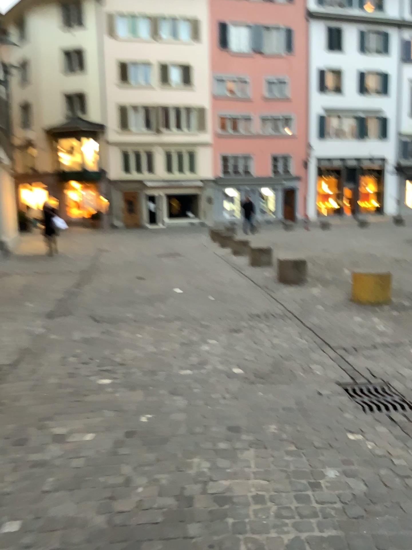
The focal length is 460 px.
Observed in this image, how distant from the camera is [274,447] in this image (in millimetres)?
2473

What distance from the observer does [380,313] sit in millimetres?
4977

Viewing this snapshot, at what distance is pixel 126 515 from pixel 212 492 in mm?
394

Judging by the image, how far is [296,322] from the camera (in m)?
4.85

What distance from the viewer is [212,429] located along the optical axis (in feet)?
8.77

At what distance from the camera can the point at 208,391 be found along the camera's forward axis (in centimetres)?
324

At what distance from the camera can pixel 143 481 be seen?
2.19 m

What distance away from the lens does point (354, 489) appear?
6.87ft

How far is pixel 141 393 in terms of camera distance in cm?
324

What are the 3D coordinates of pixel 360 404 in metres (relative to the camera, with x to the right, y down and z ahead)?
(1.02, 0.89, 3.02)

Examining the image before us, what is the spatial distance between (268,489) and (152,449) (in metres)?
0.70

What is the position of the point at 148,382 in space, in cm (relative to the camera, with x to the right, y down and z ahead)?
(-43, 85, 342)

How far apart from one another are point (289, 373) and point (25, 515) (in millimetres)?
2144

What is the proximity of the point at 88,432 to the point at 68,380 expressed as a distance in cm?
90

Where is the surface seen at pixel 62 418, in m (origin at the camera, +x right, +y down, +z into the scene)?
(-0.91, 0.95, 2.91)

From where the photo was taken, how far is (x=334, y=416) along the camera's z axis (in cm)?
283
